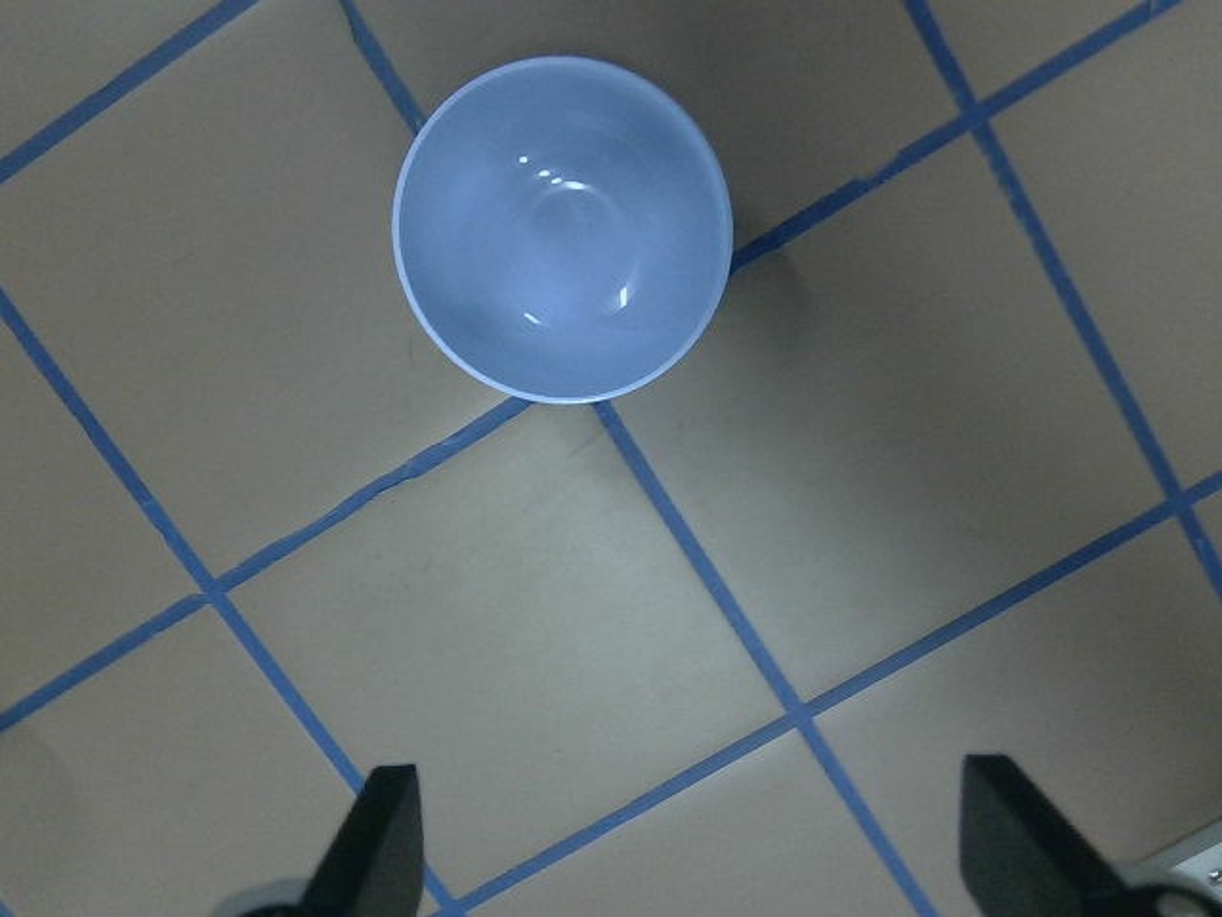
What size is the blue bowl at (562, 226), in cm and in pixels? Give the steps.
Actual span ~ 14.9 cm
Opposite edges: (562, 58), (562, 404)
Span in the image = 404 - 58 = 346 px
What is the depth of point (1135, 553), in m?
0.49
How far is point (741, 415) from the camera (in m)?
0.47
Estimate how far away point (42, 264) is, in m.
0.45
